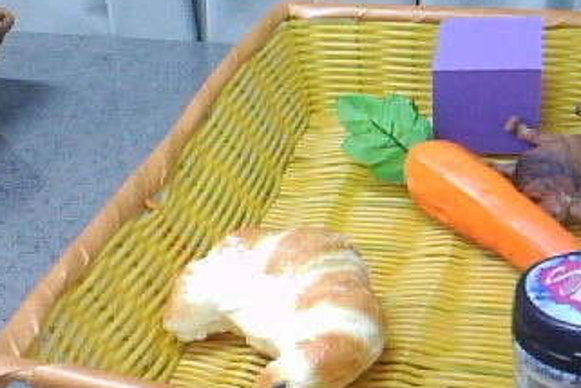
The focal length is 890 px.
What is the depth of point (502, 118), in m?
0.515
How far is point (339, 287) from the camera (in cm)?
36.5
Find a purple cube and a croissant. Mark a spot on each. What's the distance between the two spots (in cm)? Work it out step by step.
Purple cube: at (487, 66), depth: about 50.3 cm
Croissant: at (290, 291), depth: about 37.0 cm
Gap across the image: about 16.7 cm
Depth gap = 50.3 - 37.0 = 13.3 cm
Distance = sqrt(gap across the image^2 + depth gap^2) = sqrt(16.7^2 + 13.3^2) = 21.3 cm
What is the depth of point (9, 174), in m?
0.590
